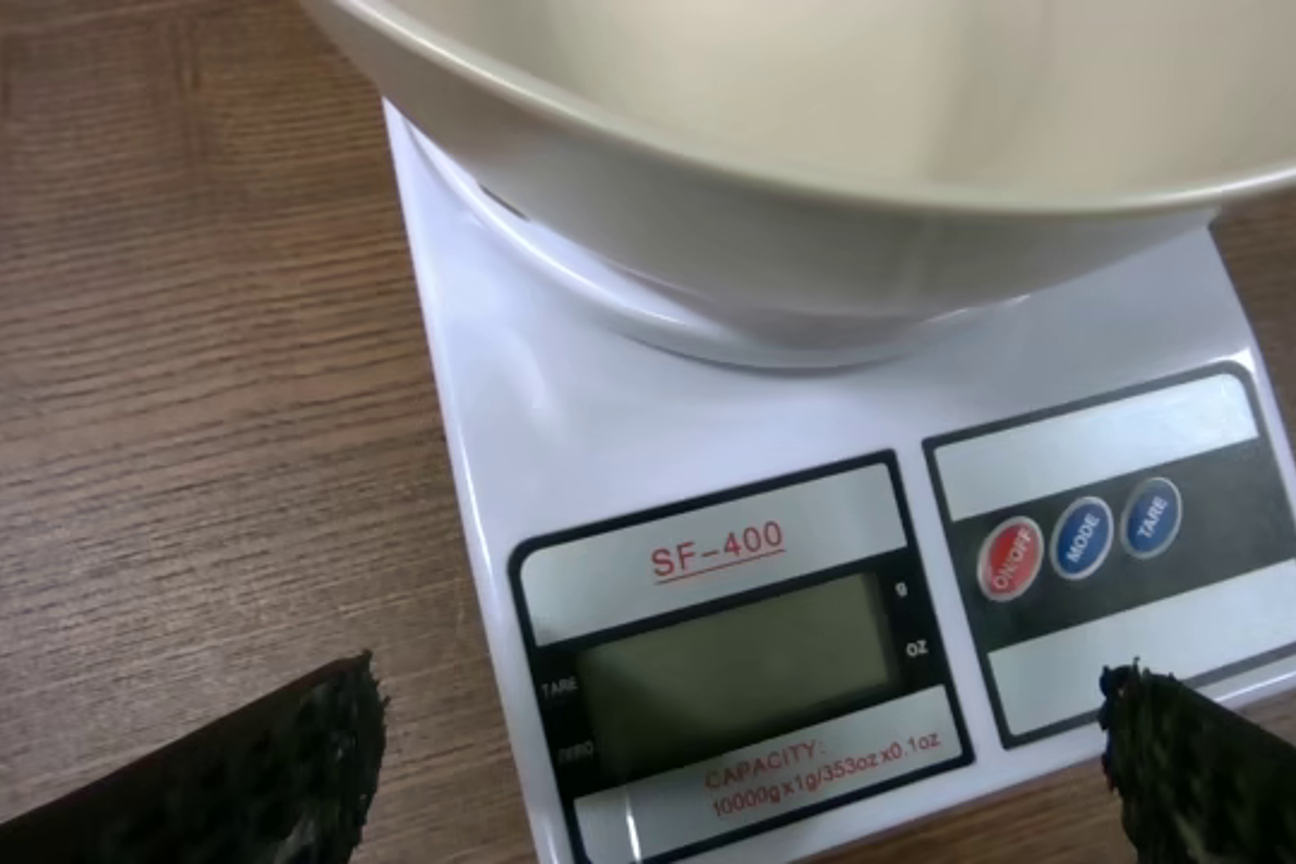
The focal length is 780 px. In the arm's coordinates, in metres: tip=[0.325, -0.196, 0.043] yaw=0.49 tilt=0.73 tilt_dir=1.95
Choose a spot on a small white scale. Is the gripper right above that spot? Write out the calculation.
Small white scale: at (826, 567)
Where the gripper would land: (735, 692)
Gap right in the picture ≈ 0.015 m
Gap up in the picture ≈ 0.020 m
Picture right, in the arm's axes = (cos(yaw), sin(yaw)) = (cos(0.49), sin(0.49)) = (0.882, 0.471)
Picture up, in the arm's axes = (-sin(yaw), cos(yaw)) = (-0.471, 0.882)
Move = gap right * picture right + gap up * picture up = 0.015 * (0.882, 0.471) + 0.020 * (-0.471, 0.882) = (0.004, 0.025) m
Goal = tip + move = (0.325, -0.196) + (0.004, 0.025) = (0.329, -0.171) m
Length of the move = sqrt(0.004^2 + 0.025^2) = 0.025 m
Lined up (within 0.02 m)? 0.025 >= 0.02, so no
